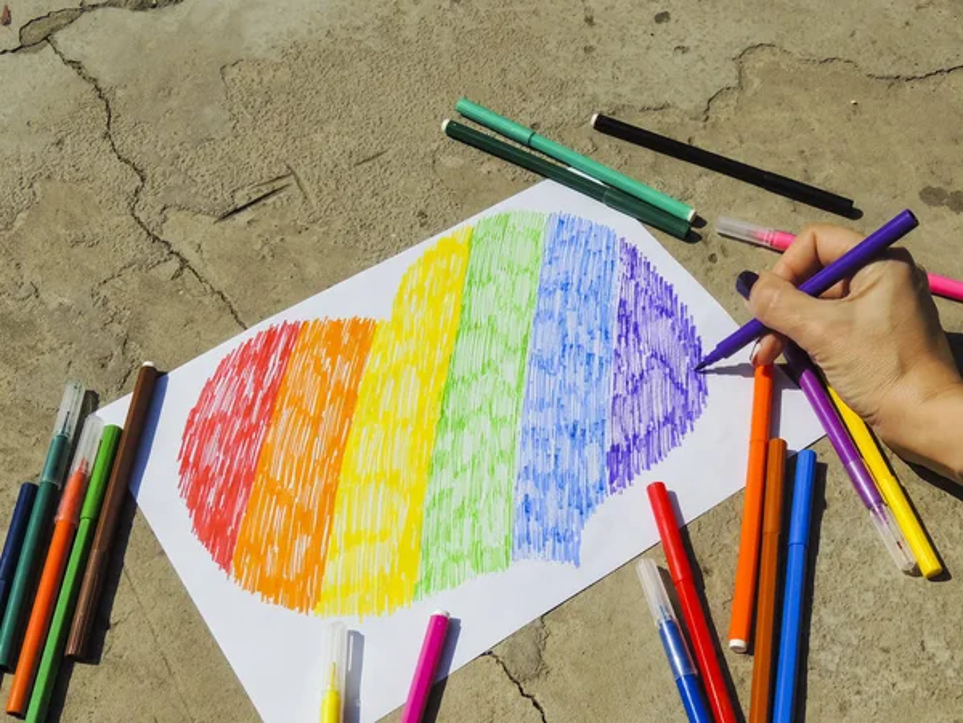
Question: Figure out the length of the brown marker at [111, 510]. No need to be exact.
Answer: ~15 centimetres

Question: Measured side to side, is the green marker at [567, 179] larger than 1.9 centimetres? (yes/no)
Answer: No

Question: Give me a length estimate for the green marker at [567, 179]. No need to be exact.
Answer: ~15 centimetres

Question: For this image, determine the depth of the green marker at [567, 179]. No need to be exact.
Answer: ~82 centimetres

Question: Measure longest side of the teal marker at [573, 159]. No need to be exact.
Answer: ~15 centimetres

